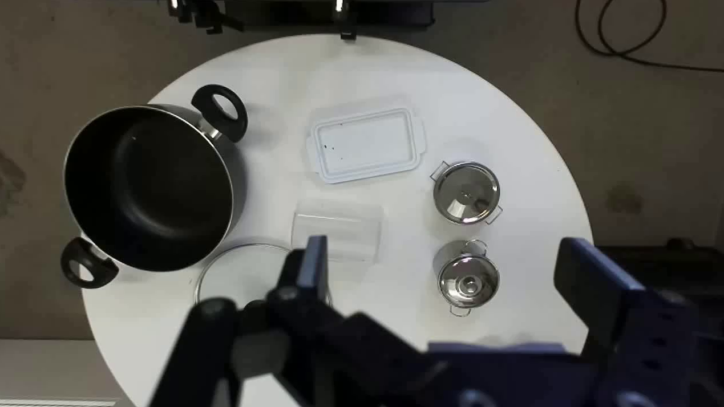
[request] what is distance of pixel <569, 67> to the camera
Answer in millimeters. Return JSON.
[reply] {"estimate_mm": 1288}
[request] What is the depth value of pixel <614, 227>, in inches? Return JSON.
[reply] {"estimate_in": 55.6}
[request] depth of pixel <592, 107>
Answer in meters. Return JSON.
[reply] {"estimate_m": 1.314}
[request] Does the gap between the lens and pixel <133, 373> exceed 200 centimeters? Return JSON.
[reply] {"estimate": false}
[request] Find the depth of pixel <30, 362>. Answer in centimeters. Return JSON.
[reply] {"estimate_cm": 159.9}
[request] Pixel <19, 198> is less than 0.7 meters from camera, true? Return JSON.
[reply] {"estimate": false}
